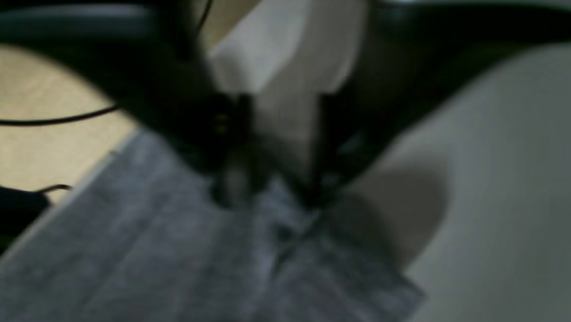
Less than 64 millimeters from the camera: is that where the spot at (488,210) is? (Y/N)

N

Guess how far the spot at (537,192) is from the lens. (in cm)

12.9

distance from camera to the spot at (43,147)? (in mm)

966

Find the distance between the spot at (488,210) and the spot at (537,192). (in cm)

2.3

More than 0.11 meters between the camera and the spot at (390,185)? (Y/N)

Y

